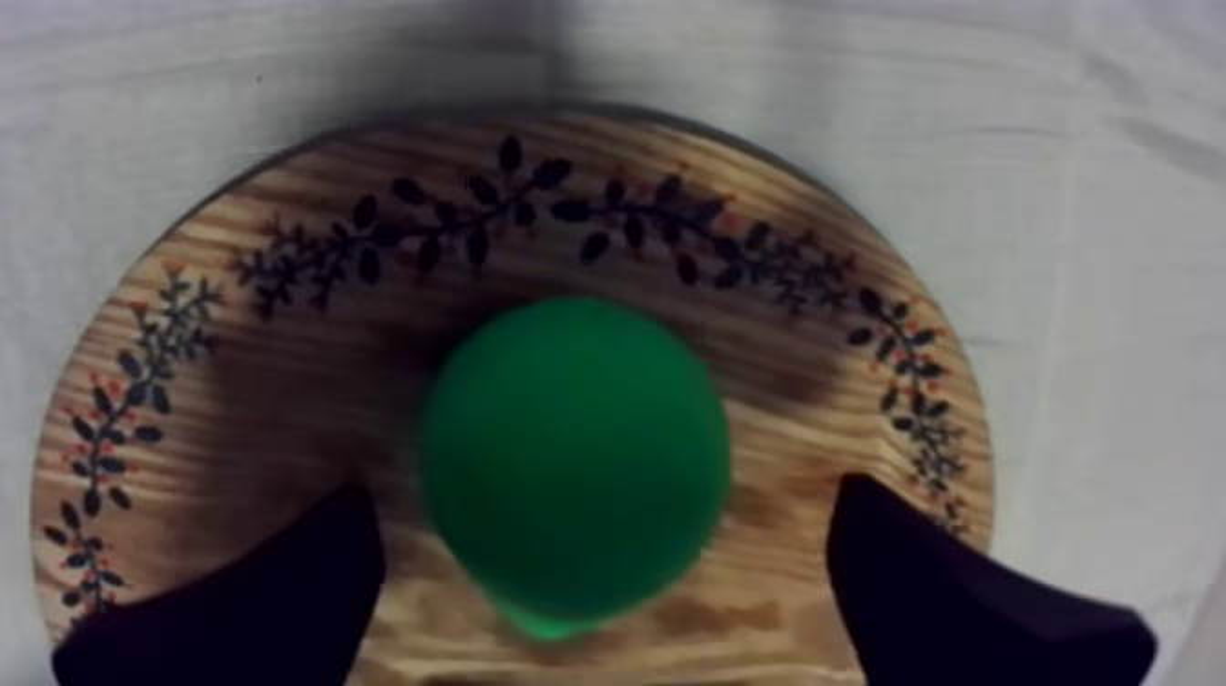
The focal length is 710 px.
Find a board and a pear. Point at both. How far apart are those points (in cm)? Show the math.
Board: pixel (238, 365), depth ≈ 14.4 cm
Pear: pixel (575, 457), depth ≈ 12.3 cm
Offset across the image ≈ 8.1 cm
Depth offset = 14.4 - 12.3 = 2.1 cm
Straight-line distance = sqrt(offset across the image^2 + depth offset^2) = sqrt(8.1^2 + 2.1^2) = 8.4 cm
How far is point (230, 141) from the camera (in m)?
0.133
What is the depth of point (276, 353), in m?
0.145
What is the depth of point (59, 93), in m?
0.116
